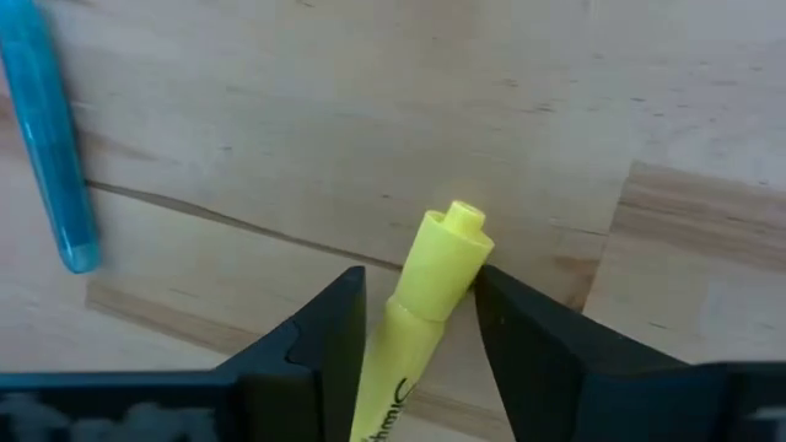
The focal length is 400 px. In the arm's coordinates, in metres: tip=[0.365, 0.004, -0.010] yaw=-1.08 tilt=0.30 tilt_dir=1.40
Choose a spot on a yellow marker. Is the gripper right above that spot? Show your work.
Yellow marker: at (432, 285)
Where the gripper would land: (428, 285)
Offset right in the picture ≈ 0.002 m
Offset up in the picture ≈ 0.004 m
Picture right, in the arm's axes = (cos(yaw), sin(yaw)) = (cos(-1.08), sin(-1.08)) = (0.471, -0.882)
Picture up, in the arm's axes = (-sin(yaw), cos(yaw)) = (0.882, 0.471)
Move = offset right × picture right + offset up × picture up = 0.002 × (0.471, -0.882) + 0.004 × (0.882, 0.471) = (0.004, 0.000) m
Goal = tip + move = (0.365, 0.004) + (0.004, 0.000) = (0.369, 0.004) m
Distance to move = √(0.004² + 0.000²) = 0.004 m
Lined up (within 0.02 m)? 0.004 < 0.02, so yes
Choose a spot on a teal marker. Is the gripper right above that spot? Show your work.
Teal marker: at (49, 135)
Where the gripper would land: (428, 285)
Offset right in the picture ≈ -0.116 m
Offset up in the picture ≈ 0.040 m
Picture right, in the arm's axes = (cos(yaw), sin(yaw)) = (cos(-1.08), sin(-1.08)) = (0.471, -0.882)
Picture up, in the arm's axes = (-sin(yaw), cos(yaw)) = (0.882, 0.471)
Move = offset right × picture right + offset up × picture up = -0.116 × (0.471, -0.882) + 0.040 × (0.882, 0.471) = (-0.019, 0.121) m
Goal = tip + move = (0.365, 0.004) + (-0.019, 0.121) = (0.346, 0.125) m
Distance to move = √((-0.019)² + 0.121²) = 0.122 m
Lined up (within 0.02 m)? 0.122 ≥ 0.02, so no
